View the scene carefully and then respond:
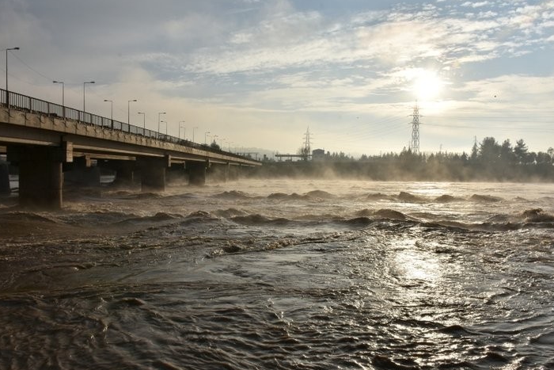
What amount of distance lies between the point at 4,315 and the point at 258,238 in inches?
480

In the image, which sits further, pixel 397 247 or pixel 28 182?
pixel 28 182

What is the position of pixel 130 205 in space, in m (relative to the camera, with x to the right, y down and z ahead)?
(-12.79, 1.81, 40.29)

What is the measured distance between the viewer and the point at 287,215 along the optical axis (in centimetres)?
3159

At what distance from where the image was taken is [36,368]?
6591mm

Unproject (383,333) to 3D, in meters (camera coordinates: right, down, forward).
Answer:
(1.89, 2.63, 8.16)

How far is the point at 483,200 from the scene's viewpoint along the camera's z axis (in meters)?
50.1

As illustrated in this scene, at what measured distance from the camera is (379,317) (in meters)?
9.08

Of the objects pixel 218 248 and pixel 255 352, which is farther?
pixel 218 248

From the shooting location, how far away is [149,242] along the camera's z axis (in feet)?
61.8

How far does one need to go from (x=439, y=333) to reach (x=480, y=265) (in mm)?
7541

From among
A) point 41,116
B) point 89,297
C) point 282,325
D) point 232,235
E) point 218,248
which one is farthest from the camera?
point 41,116

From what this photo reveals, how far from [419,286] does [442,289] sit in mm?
578

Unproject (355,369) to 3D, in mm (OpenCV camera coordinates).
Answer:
(1145, 2680, 6681)

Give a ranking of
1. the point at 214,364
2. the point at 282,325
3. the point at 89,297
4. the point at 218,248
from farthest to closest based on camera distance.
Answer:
the point at 218,248 → the point at 89,297 → the point at 282,325 → the point at 214,364

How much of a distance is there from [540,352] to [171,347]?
5974mm

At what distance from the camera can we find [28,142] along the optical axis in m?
30.5

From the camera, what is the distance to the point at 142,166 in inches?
2551

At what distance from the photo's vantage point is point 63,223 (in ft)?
85.7

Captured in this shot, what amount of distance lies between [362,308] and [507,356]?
10.2 ft

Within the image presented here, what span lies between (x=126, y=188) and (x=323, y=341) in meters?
69.1

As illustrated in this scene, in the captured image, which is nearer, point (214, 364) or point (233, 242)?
point (214, 364)

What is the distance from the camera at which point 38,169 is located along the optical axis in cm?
3515
